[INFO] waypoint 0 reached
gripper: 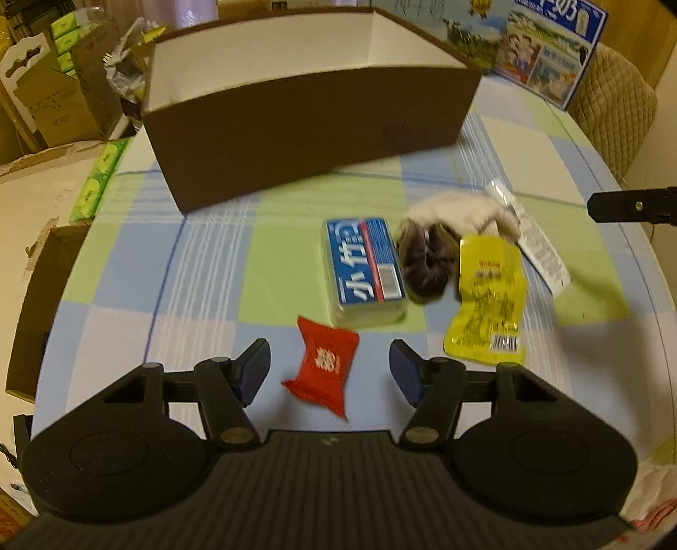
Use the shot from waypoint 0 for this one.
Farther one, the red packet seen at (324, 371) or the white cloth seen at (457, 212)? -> The white cloth
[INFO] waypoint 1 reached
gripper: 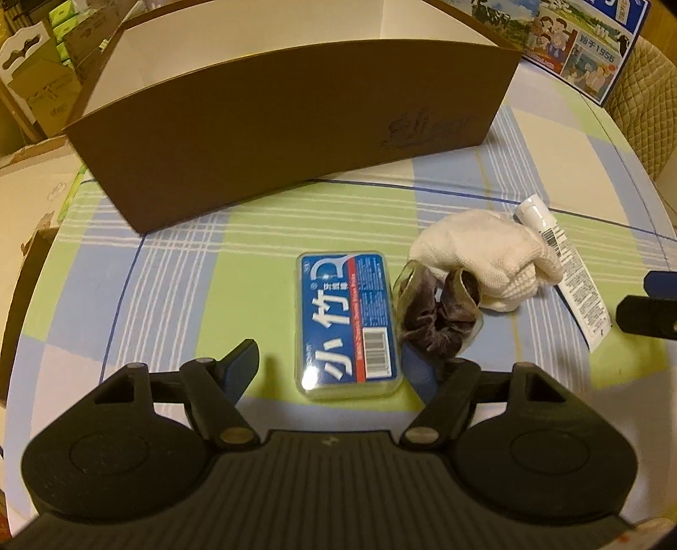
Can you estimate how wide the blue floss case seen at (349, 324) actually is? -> 5.0 cm
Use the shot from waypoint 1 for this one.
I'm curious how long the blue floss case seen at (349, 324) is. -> 8.2 cm
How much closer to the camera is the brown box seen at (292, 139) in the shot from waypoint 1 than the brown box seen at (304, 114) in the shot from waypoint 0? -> 4.2 cm
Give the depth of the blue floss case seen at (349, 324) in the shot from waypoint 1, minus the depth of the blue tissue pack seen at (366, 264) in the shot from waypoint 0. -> -6.5 cm
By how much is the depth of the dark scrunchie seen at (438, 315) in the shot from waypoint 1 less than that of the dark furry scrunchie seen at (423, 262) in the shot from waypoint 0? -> 6.8 cm
